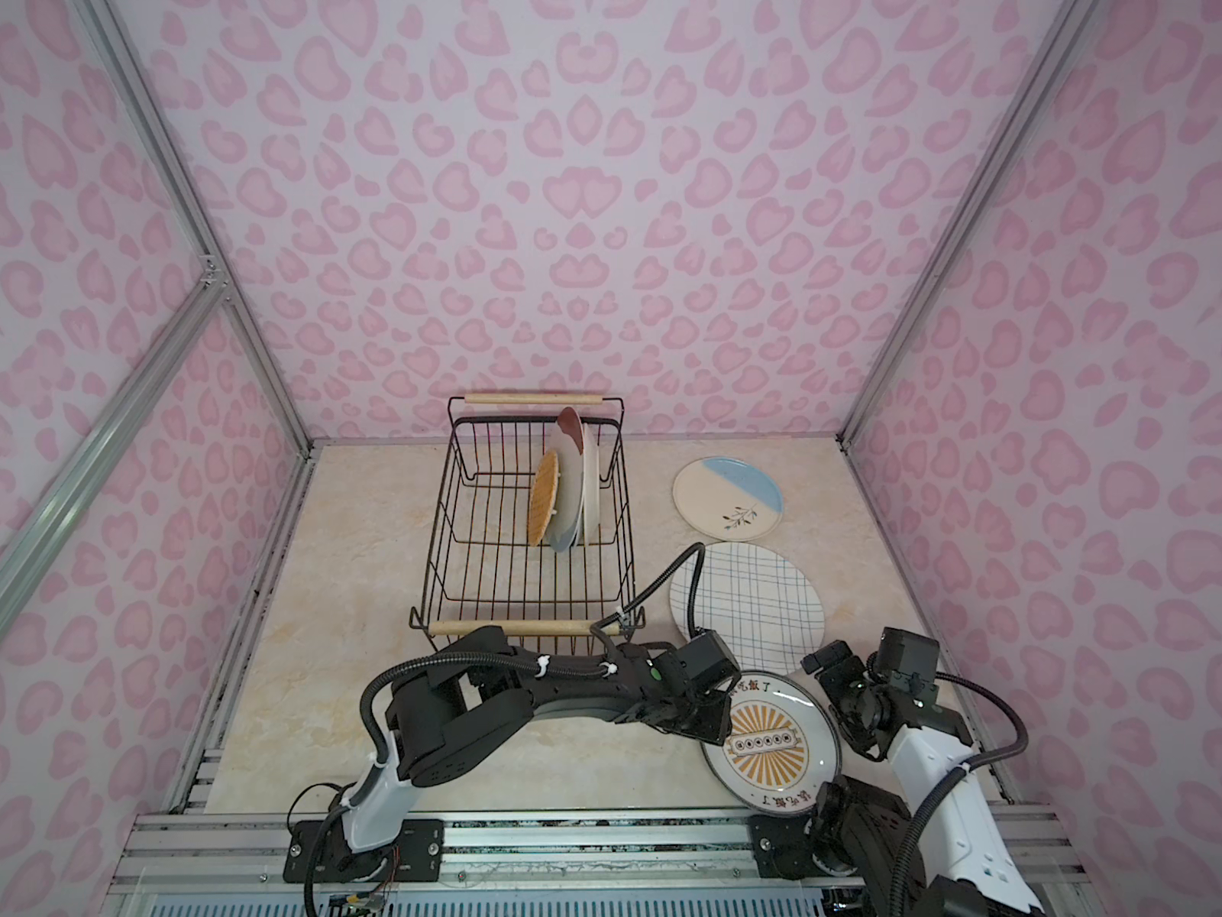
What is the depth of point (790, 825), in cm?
76.1
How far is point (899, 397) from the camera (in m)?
1.114
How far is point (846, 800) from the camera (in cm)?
66.0
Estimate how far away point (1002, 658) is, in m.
0.870
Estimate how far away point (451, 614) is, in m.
0.971
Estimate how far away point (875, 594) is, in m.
0.998
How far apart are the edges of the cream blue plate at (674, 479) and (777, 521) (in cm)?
21.1
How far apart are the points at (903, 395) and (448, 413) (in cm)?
86.2
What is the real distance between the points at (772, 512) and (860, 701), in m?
0.445
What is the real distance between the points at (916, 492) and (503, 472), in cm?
78.1
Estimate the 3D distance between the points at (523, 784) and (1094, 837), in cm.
73.0
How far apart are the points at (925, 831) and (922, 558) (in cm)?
67.8
